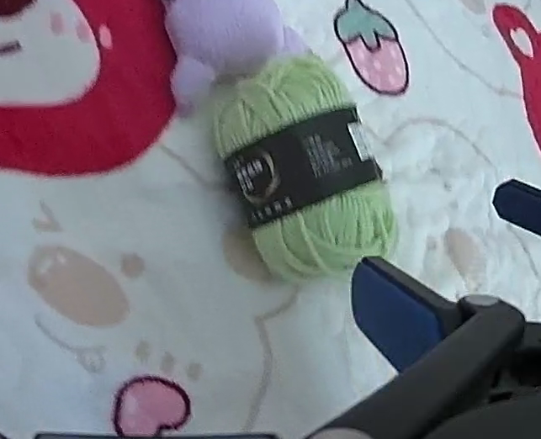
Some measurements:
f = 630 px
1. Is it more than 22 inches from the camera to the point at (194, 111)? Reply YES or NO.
NO.
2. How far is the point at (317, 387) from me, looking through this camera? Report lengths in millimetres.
362 millimetres.
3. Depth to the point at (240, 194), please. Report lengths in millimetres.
340 millimetres.
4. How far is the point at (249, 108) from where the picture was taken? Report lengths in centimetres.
32.8 centimetres.
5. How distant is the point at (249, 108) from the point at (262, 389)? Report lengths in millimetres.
154 millimetres.
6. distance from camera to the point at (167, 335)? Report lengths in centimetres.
31.7 centimetres.
